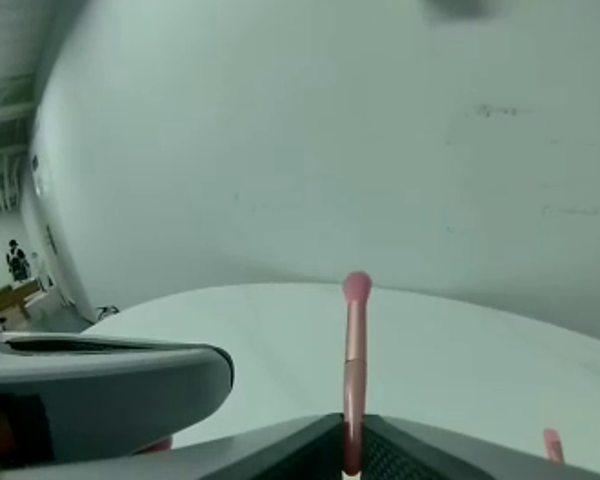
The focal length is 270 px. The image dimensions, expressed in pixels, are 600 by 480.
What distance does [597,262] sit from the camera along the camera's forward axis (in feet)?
0.926

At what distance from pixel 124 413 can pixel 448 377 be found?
0.327 metres

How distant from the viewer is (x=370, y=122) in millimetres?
470

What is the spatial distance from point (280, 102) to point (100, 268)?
1792mm

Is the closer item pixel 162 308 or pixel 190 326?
pixel 190 326

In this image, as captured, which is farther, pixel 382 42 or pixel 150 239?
pixel 150 239

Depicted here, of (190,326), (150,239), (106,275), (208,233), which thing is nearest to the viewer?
(190,326)

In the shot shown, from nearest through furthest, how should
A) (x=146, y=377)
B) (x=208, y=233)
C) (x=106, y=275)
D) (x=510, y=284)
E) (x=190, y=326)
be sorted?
(x=146, y=377), (x=510, y=284), (x=190, y=326), (x=208, y=233), (x=106, y=275)

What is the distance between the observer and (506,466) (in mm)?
41

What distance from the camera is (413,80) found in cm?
40.6

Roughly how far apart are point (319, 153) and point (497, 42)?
1.200 feet

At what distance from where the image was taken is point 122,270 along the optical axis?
1.437 metres

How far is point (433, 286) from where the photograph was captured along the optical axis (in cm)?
47.0

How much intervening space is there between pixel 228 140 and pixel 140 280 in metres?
0.966

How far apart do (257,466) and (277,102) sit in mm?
624

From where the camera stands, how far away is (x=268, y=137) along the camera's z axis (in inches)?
24.13

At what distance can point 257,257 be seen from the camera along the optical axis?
29.03 inches

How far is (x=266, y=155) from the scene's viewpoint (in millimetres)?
629

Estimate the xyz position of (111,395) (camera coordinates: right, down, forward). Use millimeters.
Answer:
(-55, 41, 65)

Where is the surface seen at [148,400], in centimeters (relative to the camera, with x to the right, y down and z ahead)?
(-4.9, 4.7, 7.4)

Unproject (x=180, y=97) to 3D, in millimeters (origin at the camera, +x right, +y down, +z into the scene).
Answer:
(-347, -409, 759)

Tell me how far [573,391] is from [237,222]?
30.03 inches

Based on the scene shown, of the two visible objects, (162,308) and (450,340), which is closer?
(450,340)
